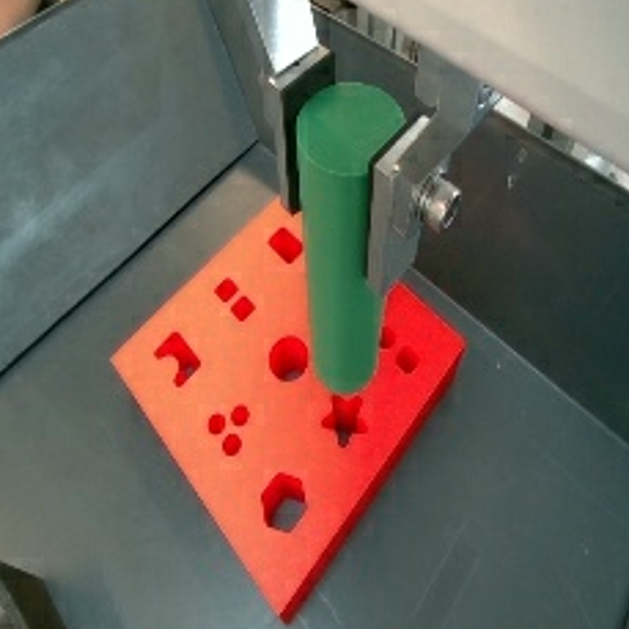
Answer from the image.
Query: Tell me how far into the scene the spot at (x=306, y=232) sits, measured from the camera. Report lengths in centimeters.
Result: 13.9 centimetres.
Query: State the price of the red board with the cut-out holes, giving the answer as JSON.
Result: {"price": null, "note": "The price can't be told from the photo."}
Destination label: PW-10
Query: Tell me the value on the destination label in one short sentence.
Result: The destination label is PW-10.
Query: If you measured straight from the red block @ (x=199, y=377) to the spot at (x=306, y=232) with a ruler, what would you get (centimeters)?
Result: 26.6 centimetres.
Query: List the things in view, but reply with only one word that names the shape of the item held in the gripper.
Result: Cylinder
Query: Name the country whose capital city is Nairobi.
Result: Kenya, in East Africa
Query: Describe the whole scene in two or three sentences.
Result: A metal gripper holds a green cylinder upright above a red board with holes of various shapes cut into it. The board rests on a dark grey surface with raised grey panels behind it.
